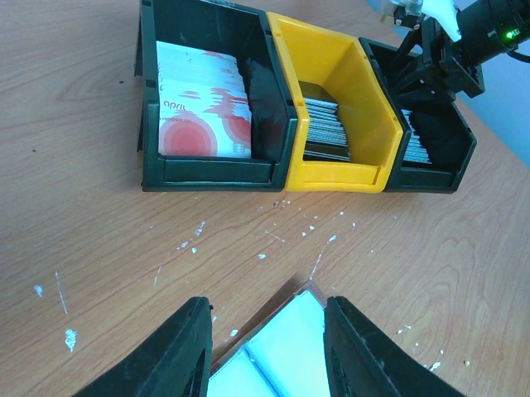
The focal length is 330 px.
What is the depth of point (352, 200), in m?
0.36
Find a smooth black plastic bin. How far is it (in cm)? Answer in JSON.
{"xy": [221, 26], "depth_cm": 32.8}
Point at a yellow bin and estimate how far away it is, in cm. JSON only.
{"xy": [326, 58], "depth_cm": 38.2}
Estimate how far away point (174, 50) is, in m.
0.32
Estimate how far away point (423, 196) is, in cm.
41.4
